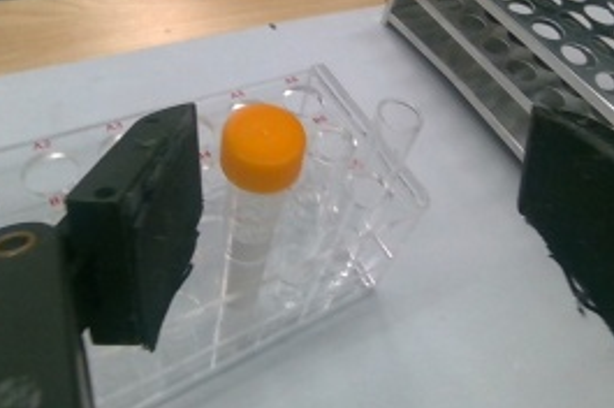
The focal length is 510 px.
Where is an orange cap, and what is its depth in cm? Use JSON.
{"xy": [265, 137], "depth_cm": 12.1}
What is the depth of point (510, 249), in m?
0.263
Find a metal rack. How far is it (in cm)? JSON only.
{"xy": [524, 28], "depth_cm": 27.0}
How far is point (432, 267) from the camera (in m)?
0.247
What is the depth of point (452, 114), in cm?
32.5
